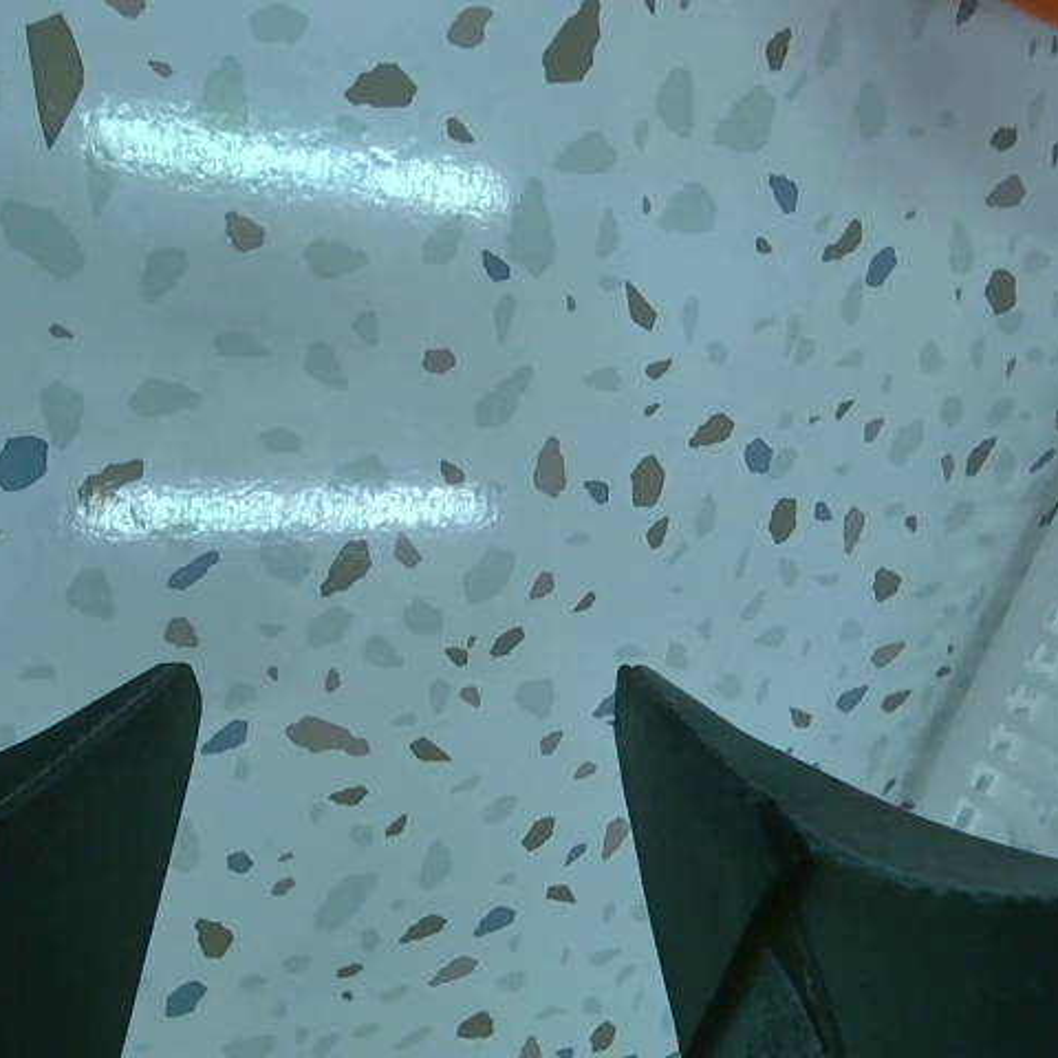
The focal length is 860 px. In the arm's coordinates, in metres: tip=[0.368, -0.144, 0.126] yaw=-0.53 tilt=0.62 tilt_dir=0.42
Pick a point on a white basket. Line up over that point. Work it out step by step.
White basket: pixel (1037, 770)
Where the gripper would land: (264, 496)
Offset right in the picture ~ 0.337 m
Offset up in the picture ~ -0.160 m
Picture right, in the arm's axes = (cos(yaw), sin(yaw)) = (cos(-0.53), sin(-0.53)) = (0.863, -0.506)
Picture up, in the arm's axes = (-sin(yaw), cos(yaw)) = (0.506, 0.863)
Move = offset right * picture right + offset up * picture up = 0.337 * (0.863, -0.506) + (-0.160) * (0.506, 0.863) = (0.210, -0.309) m
Goal = tip + move = (0.368, -0.144) + (0.210, -0.309) = (0.578, -0.453) m
Length of the move = sqrt(0.210**2 + (-0.309)**2) = 0.374 m
Lined up to begin with (within 0.02 m)? 0.374 >= 0.02, so no
